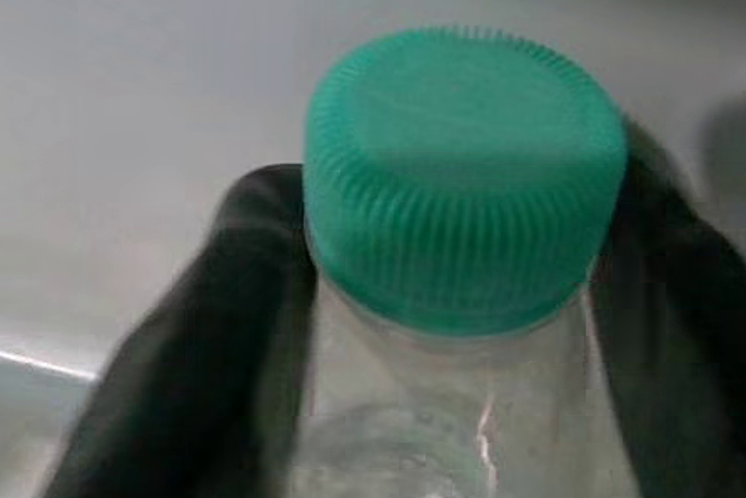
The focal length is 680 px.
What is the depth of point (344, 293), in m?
0.07
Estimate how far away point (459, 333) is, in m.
0.07
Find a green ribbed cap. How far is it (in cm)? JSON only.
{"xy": [463, 171], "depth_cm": 6.8}
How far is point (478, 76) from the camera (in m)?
0.08
